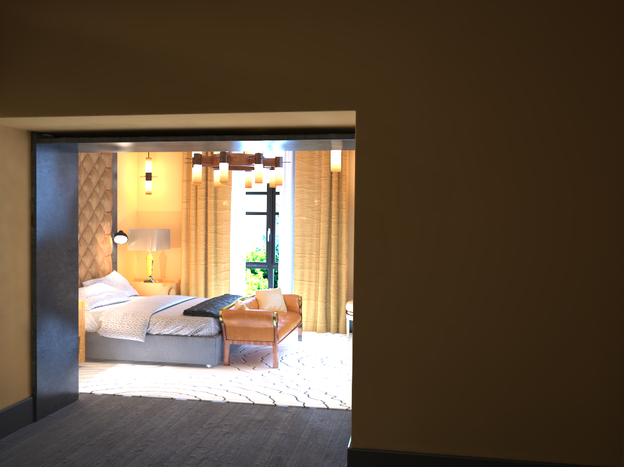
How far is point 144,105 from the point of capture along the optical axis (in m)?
3.67

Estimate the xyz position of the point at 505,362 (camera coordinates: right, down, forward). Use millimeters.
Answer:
(1100, 734, 3346)

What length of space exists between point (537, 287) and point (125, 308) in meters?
4.59

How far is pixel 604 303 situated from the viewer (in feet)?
10.7

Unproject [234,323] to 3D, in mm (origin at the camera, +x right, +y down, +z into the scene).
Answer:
(-819, 944, 6159)

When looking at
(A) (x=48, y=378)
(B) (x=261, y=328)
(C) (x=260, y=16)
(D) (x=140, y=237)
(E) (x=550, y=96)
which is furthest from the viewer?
(D) (x=140, y=237)

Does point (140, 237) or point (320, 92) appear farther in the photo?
point (140, 237)

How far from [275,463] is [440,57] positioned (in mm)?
2680

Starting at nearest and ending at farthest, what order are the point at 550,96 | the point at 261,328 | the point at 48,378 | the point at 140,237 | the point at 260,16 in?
the point at 550,96
the point at 260,16
the point at 48,378
the point at 261,328
the point at 140,237

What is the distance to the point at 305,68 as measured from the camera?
350 cm

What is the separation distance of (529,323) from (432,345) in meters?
0.56

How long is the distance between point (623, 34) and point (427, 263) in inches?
64.3

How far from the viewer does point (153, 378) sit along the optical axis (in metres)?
5.66

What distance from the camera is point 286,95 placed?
3.52 meters

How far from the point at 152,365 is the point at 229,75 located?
146 inches

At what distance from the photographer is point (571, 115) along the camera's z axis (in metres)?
3.27

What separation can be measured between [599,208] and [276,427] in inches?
106

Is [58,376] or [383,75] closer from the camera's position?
[383,75]

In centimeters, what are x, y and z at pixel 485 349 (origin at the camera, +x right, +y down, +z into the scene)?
(99, 67, 336)

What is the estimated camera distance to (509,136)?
3.33 meters

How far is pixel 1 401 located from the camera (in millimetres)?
4099

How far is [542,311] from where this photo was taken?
10.9ft

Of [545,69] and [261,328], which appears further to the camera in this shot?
[261,328]
